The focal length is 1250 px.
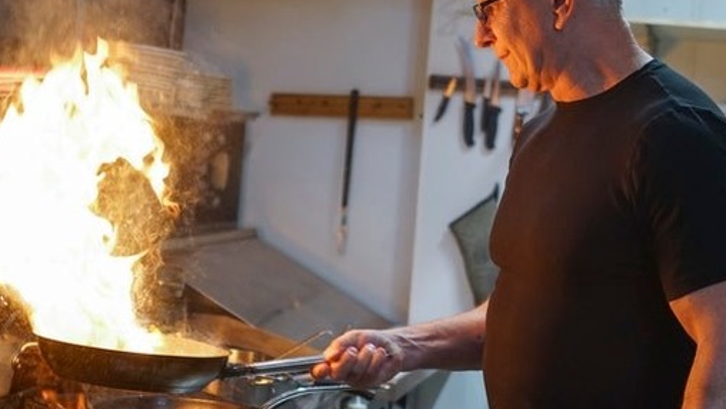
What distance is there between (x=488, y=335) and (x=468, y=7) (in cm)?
233

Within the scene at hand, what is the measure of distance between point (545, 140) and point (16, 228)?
109 centimetres

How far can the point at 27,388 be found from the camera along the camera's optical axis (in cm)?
240

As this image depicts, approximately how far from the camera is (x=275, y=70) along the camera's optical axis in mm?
4501

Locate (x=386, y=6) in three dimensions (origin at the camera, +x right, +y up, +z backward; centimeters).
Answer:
(8, 70, -443)

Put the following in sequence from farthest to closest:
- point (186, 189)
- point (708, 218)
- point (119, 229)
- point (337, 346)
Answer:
point (186, 189)
point (119, 229)
point (337, 346)
point (708, 218)

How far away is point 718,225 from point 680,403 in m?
0.30

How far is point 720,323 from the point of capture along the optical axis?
5.36ft

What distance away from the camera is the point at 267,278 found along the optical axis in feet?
13.3

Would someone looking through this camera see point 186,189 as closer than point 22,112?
No

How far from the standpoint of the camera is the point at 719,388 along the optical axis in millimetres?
1624

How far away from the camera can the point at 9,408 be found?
2.29m

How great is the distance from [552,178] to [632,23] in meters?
2.26

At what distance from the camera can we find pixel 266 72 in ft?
14.8

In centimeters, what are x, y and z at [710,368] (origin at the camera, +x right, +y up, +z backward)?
(45, -21, -163)

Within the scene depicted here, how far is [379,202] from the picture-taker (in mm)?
4465

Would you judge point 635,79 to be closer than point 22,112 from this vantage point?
Yes

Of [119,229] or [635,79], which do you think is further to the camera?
[119,229]

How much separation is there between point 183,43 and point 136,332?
2.36 m

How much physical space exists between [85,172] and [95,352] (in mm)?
745

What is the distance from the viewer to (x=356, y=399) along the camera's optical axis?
3456mm

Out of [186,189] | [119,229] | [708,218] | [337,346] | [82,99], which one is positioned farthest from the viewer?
[186,189]

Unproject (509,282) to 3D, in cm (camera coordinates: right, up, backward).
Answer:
(23, -12, -199)
